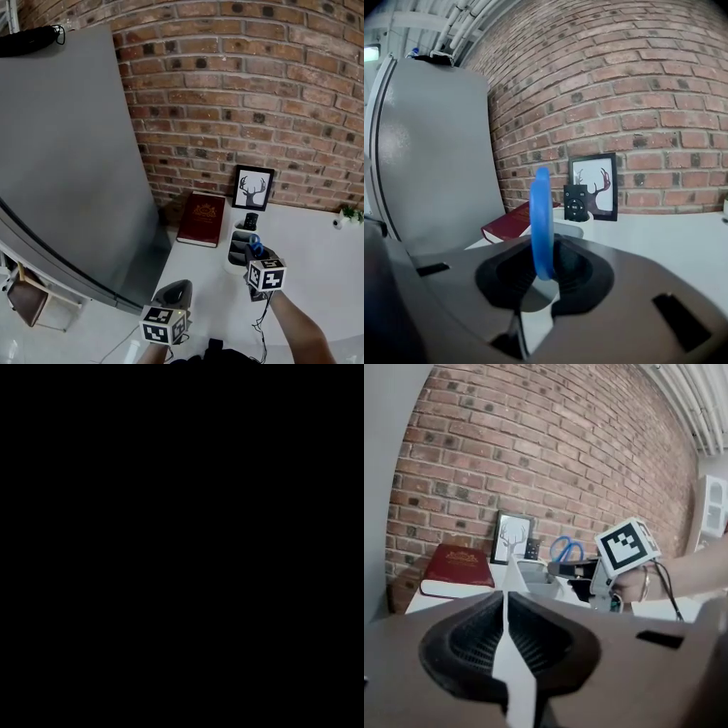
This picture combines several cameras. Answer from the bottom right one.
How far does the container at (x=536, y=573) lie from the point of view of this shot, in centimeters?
Around 38.7 centimeters.
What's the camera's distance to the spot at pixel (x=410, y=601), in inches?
About 18.0 inches from the camera.
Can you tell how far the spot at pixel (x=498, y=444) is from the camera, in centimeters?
Depth: 44.2 centimeters.
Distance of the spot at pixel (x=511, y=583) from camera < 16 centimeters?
no
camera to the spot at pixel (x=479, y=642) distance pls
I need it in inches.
Looks like 3.1 inches.
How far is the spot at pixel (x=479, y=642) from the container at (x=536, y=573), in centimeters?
31.0 centimeters
